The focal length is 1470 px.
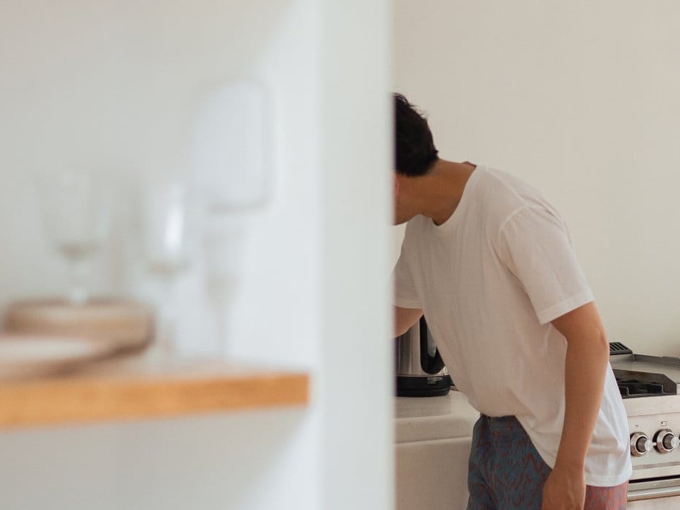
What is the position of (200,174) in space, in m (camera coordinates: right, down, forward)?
(-0.14, -0.08, 1.45)

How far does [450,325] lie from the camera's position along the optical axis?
2.96m

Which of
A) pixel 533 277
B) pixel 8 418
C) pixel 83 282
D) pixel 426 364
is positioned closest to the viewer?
pixel 8 418

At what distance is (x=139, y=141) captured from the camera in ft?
5.05

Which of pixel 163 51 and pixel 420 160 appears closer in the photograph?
pixel 163 51

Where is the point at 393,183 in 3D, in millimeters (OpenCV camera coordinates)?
(104, -139, 2846)

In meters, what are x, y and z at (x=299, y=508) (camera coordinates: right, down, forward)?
(-0.04, 0.23, 1.34)

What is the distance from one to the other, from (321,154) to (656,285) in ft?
10.1

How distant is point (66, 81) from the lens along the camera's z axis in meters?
1.56

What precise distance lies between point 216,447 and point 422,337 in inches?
82.6

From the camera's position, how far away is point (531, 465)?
2912 mm

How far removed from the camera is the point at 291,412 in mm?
1342

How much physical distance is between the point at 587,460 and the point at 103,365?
1.77 meters

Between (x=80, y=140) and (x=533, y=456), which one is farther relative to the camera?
(x=533, y=456)

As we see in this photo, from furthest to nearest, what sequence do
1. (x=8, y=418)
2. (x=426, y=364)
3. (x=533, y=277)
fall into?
1. (x=426, y=364)
2. (x=533, y=277)
3. (x=8, y=418)

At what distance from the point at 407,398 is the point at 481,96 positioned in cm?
93

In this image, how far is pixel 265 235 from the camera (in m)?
1.38

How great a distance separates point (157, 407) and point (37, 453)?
40 cm

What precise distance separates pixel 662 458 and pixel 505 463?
690mm

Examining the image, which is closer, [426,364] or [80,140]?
[80,140]

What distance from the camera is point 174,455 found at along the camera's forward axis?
1.53 m

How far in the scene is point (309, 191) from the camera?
1.32 metres

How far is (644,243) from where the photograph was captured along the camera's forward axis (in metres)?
4.22
